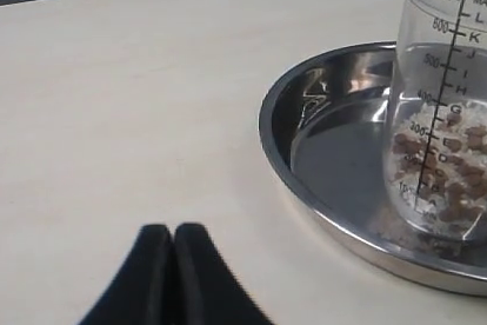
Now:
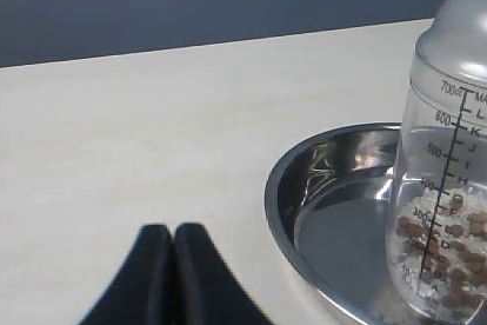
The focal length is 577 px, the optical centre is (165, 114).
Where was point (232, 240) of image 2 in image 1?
[227, 168]
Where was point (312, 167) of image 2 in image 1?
[307, 92]
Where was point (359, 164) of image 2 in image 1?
[355, 86]
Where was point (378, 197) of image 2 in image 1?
[374, 119]
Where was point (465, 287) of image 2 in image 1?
[463, 201]
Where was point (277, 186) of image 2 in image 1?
[271, 111]
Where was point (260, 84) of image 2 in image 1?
[253, 12]
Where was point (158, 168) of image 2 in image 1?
[151, 101]
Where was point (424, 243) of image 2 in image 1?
[421, 158]
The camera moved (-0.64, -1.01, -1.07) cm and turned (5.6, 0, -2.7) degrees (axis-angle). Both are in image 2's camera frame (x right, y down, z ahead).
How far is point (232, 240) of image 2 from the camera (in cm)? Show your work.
Match in image 1: (227, 168)
Lens distortion: small
Without the rotation = (227, 168) rotated by (-5.6, 0, 2.7) degrees = (224, 229)
Disparity in y = 229 − 240 = -11 px
Pixels from centre = 229 − 114 = 115 px
Depth = (focal length × move down − pixels from centre × move ahead) / disparity = (577 × (-1.01) − 115 × (-1.07)) / (-11) = (-582.77 − (-123.05)) / (-11) = -459.72 / (-11) = 41.8 cm
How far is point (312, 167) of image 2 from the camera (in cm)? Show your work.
Match in image 1: (307, 92)
Lens distortion: small
Without the rotation = (307, 92) rotated by (-5.6, 0, 2.7) degrees = (307, 155)
Disparity in y = 155 − 167 = -12 px
Pixels from centre = 155 − 114 = 41 px
Depth = (focal length × move down − pixels from centre × move ahead) / disparity = (577 × (-1.01) − 41 × (-1.07)) / (-12) = (-582.77 − (-43.87)) / (-12) = -538.9 / (-12) = 44.9 cm
